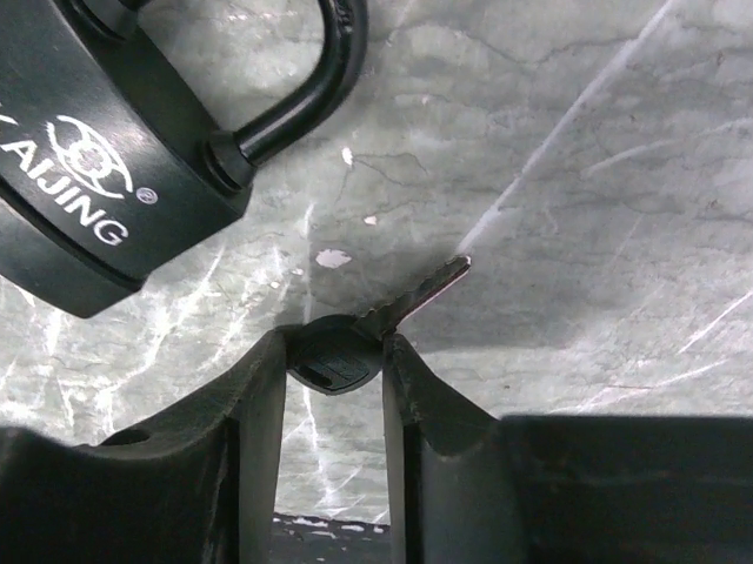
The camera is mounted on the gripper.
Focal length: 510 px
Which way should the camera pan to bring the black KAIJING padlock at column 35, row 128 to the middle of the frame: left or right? Left.
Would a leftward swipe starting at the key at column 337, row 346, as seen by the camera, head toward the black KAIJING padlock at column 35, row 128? Yes.
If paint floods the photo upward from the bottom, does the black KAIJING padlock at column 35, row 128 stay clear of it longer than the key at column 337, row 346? Yes.
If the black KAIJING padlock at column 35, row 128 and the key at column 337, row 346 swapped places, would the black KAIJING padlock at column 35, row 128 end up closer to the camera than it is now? No.
